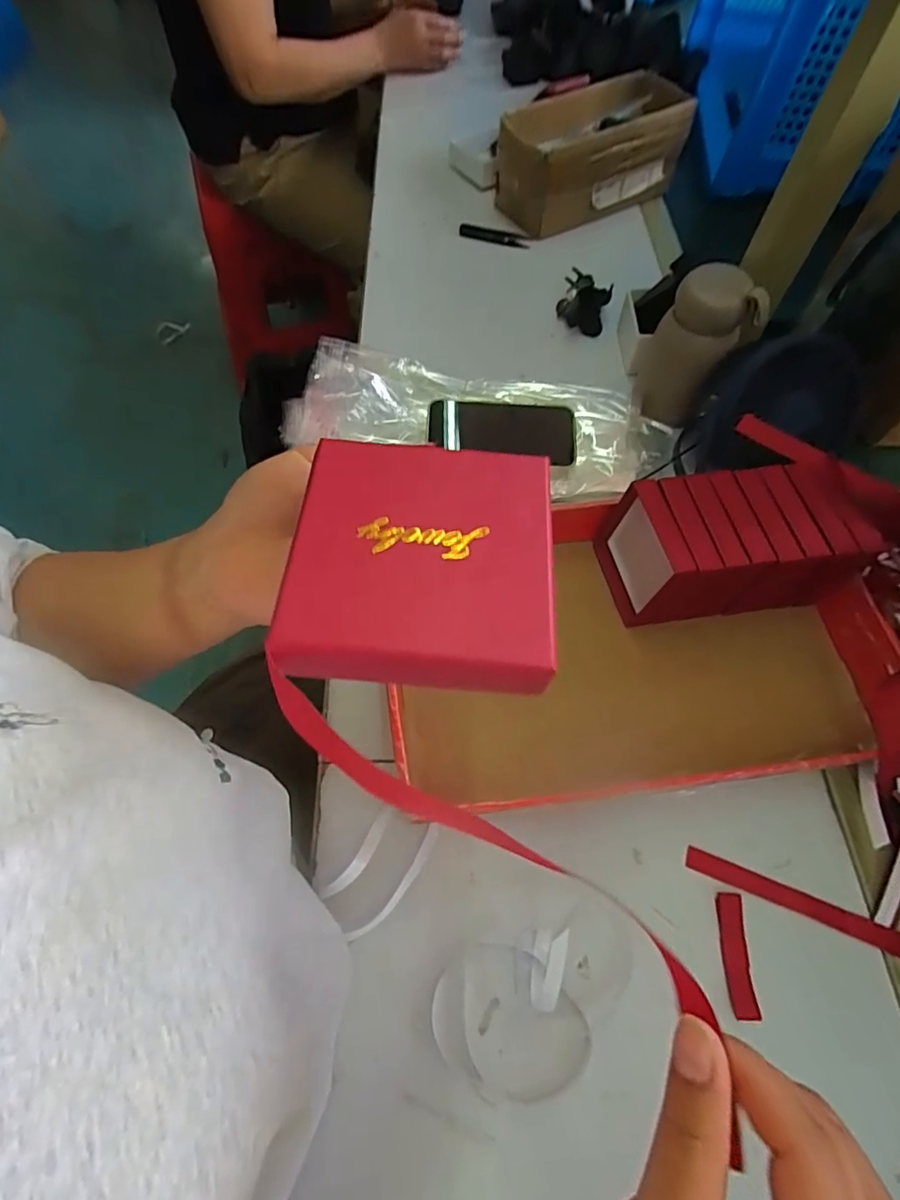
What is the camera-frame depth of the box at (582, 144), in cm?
79.2
